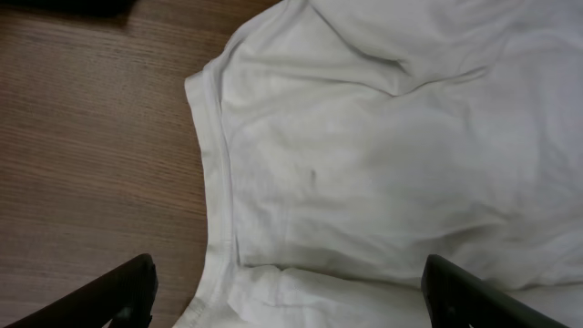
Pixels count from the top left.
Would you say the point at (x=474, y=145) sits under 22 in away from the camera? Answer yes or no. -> yes
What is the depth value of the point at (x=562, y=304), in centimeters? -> Estimated at 28.0 cm.
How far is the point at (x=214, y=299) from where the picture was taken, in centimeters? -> Around 24.3 cm.
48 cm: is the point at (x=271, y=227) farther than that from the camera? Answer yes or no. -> no
